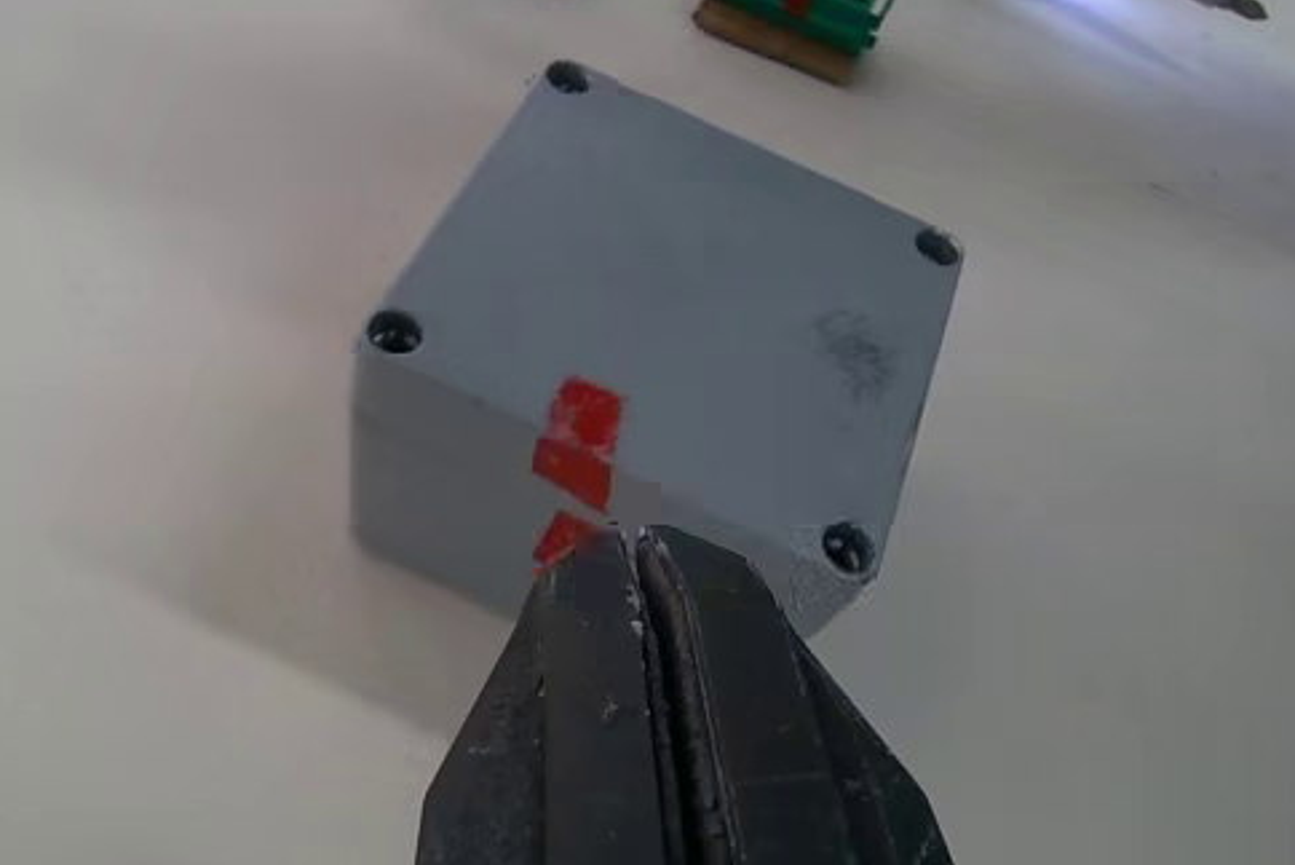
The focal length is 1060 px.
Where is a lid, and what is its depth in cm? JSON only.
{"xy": [675, 330], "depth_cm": 15.2}
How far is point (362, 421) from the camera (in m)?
0.15
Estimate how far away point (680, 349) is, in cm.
15.1
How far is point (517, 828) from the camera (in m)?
0.06
